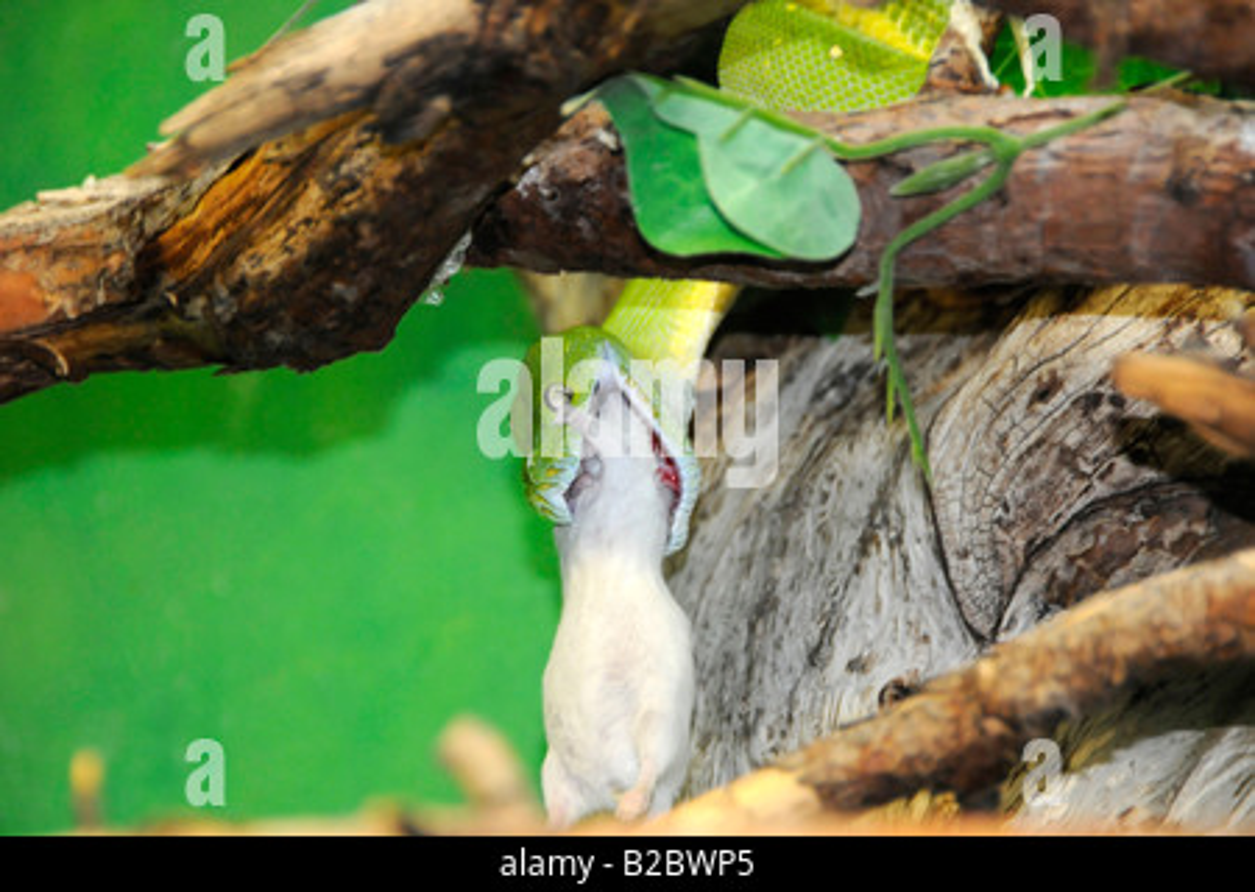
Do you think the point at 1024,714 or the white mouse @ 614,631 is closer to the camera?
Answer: the point at 1024,714
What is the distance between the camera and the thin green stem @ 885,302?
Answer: 35.6 centimetres
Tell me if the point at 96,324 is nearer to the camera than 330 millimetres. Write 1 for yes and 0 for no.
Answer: 0
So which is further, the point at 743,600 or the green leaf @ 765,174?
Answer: the point at 743,600
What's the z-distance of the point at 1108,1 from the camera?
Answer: 32.7 centimetres
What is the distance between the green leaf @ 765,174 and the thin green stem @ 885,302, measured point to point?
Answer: 3.3 centimetres
